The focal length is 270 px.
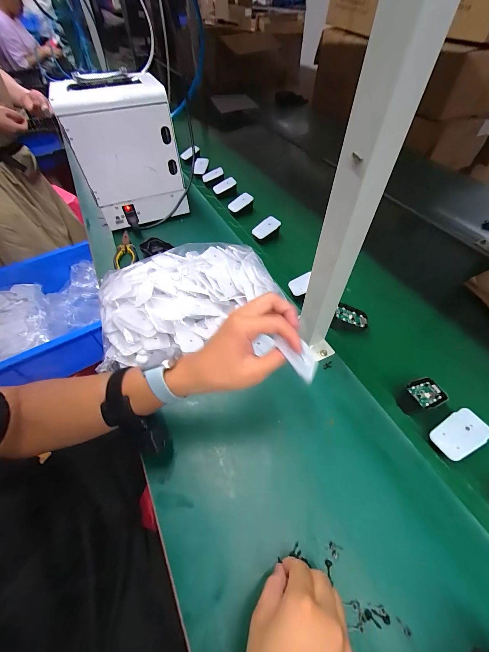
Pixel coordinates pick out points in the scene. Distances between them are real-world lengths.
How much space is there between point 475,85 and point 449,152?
237 millimetres

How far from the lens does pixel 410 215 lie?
740mm

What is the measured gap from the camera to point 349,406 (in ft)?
1.36

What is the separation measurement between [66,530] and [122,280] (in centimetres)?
37.5

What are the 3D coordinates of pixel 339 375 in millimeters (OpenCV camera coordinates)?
(156, 81, 441)

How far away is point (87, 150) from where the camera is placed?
577 millimetres

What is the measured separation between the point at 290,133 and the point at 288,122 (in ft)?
0.18

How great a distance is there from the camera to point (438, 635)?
0.27 meters

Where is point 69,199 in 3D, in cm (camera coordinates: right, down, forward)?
(-87.5, -63.0, 133.9)

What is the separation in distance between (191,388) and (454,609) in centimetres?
35.8

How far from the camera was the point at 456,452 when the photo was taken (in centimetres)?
35.6

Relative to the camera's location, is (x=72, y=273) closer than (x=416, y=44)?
No

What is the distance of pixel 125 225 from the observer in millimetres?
700

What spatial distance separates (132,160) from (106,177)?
76mm

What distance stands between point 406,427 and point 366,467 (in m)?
0.09

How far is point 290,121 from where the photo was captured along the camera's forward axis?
1183mm

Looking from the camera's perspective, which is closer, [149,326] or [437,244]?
[149,326]

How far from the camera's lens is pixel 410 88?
0.684 ft

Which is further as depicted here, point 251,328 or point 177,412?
point 177,412

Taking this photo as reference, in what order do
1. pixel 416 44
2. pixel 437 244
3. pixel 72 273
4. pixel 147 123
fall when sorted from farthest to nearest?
pixel 72 273
pixel 437 244
pixel 147 123
pixel 416 44

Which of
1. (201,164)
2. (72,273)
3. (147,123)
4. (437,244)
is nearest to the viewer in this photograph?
(147,123)

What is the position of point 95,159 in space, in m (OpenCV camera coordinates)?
(-0.332, -0.370, 0.595)

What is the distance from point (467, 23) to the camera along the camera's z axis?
0.95m
